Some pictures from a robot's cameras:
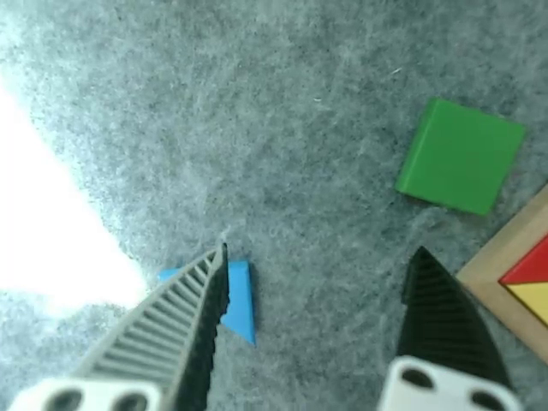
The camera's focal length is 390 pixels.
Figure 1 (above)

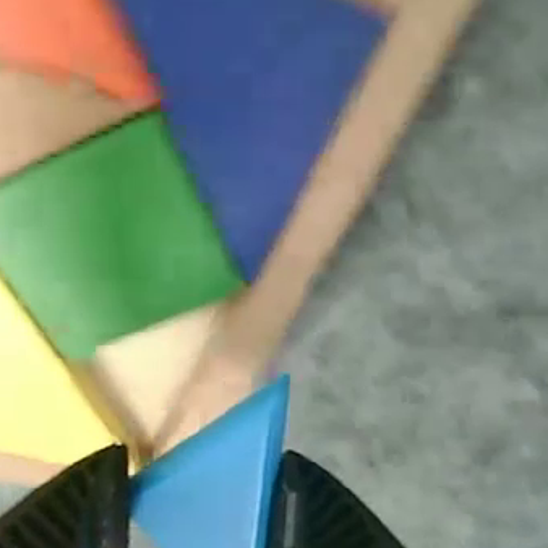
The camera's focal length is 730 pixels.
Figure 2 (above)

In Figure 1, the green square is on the right.
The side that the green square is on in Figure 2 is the left.
